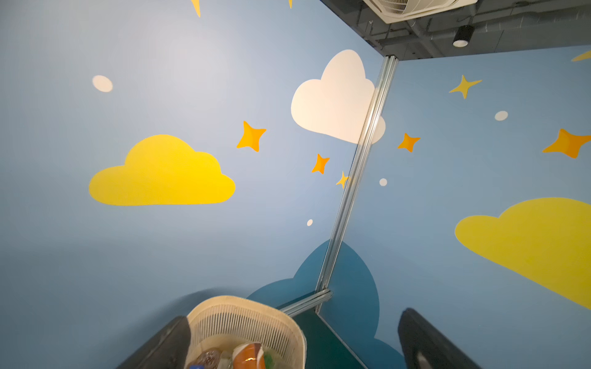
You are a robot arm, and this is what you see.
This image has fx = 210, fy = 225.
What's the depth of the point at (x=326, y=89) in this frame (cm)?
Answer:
approximately 52.4 cm
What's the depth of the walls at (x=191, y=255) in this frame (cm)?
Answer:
approximately 47.3 cm
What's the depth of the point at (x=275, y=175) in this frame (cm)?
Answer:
approximately 53.0 cm
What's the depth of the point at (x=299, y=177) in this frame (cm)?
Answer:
approximately 58.7 cm
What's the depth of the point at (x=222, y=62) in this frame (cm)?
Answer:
approximately 36.3 cm
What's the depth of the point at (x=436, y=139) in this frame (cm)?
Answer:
approximately 56.1 cm
